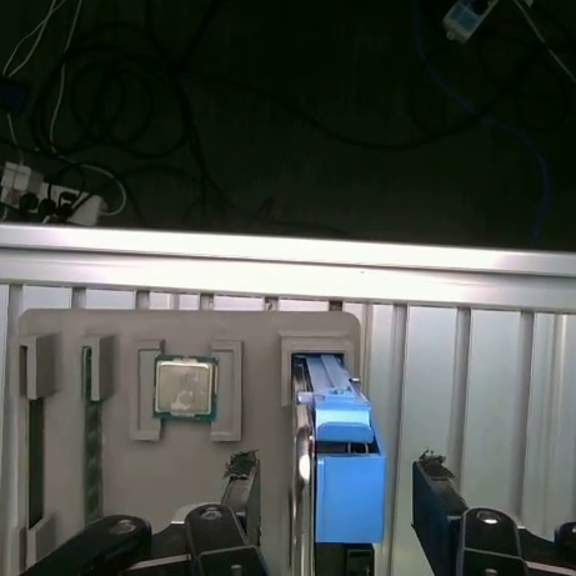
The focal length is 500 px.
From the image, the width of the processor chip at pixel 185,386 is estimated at 36mm.
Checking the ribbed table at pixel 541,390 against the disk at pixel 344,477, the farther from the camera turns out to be the ribbed table.
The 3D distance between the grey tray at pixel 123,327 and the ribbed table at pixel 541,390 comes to 257mm.
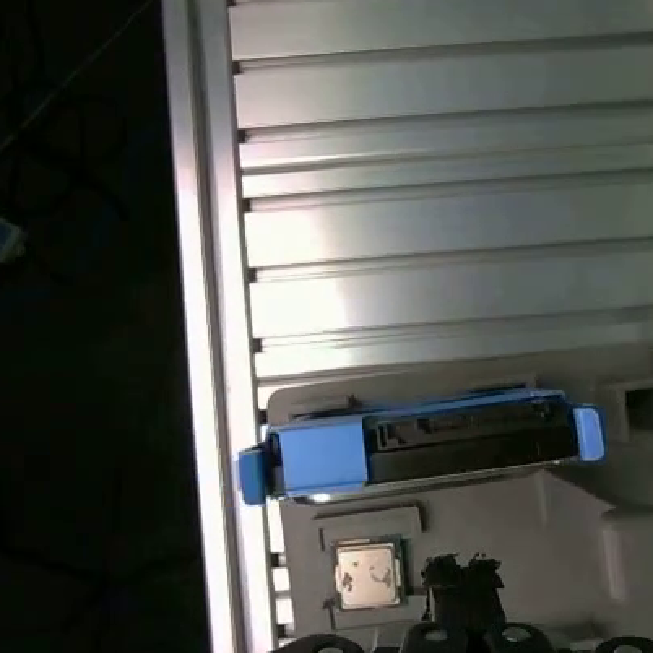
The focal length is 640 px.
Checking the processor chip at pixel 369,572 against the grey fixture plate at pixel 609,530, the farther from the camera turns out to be the processor chip.
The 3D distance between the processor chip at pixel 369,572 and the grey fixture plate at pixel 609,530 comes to 156mm.
